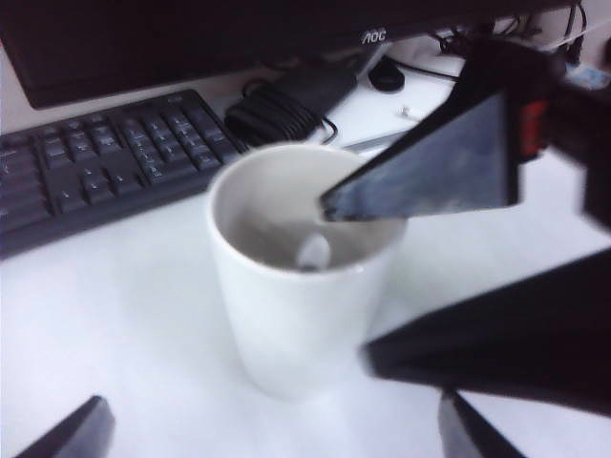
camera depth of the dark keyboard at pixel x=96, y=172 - 331 millimeters
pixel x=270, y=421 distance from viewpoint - 233 millimeters
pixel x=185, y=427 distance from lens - 228 millimeters
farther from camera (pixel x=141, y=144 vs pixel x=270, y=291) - pixel x=141, y=144
